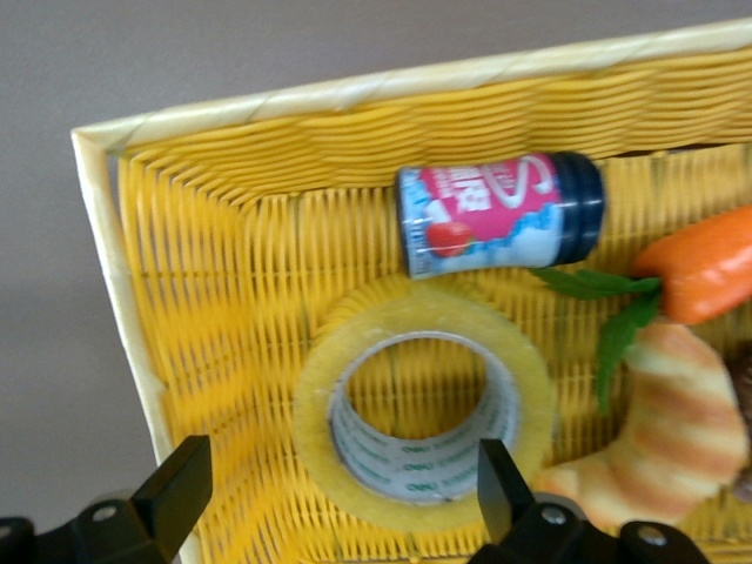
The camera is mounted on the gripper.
1. Which way, right or left, would the tape travel in the picture if someone kicked it straight away from the croissant?
left
2. Suppose each object is pasted where the other one was. Is the tape now to the right or left of the croissant?
right
